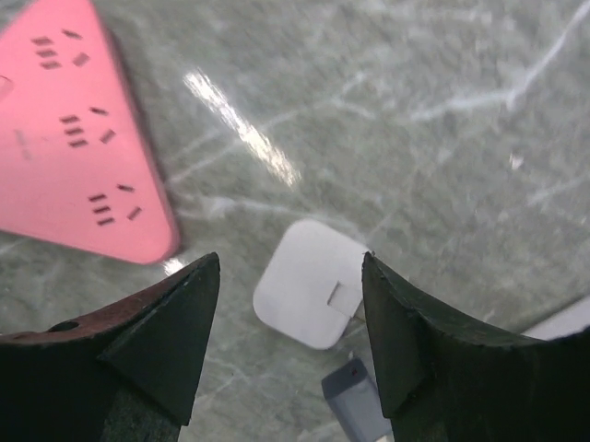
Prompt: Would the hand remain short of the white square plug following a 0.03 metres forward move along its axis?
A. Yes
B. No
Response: B

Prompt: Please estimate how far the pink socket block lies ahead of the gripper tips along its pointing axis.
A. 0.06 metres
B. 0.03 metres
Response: A

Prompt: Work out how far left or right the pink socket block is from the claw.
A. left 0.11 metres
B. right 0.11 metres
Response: A

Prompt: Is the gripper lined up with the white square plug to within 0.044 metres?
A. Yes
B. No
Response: B

